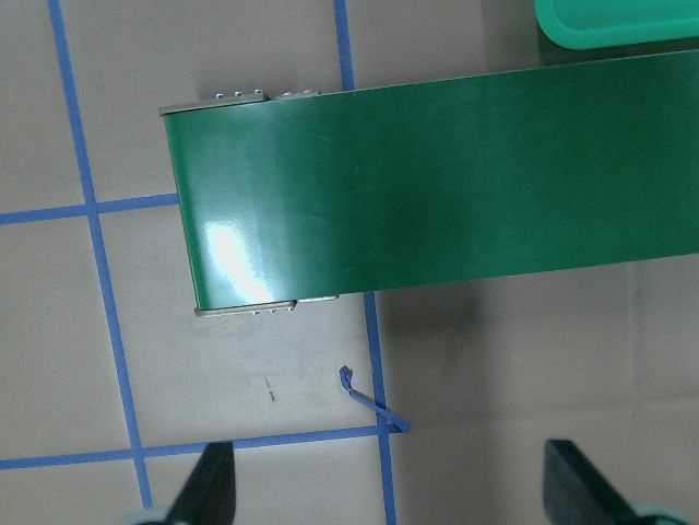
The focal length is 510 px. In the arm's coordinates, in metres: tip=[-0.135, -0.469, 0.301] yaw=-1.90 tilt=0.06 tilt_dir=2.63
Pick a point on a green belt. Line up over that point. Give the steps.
Green belt: pixel (549, 168)
Spot straight below the gripper: (371, 289)
Error right in the image ≈ 0.132 m
Error up in the image ≈ 0.090 m
Image right, in the arm's axes = (cos(yaw), sin(yaw)) = (cos(-1.90), sin(-1.90)) = (-0.323, -0.946)
Image up, in the arm's axes = (-sin(yaw), cos(yaw)) = (0.946, -0.323)
Move = error right · image right + error up · image up = 0.132 · (-0.323, -0.946) + 0.090 · (0.946, -0.323) = (0.043, -0.154) m
Goal = tip + move = (-0.135, -0.469) + (0.043, -0.154) = (-0.092, -0.623) m
Distance to move = √(0.043² + (-0.154)²) = 0.160 m
Already lined up (within 0.02 m)? 0.160 ≥ 0.02, so no
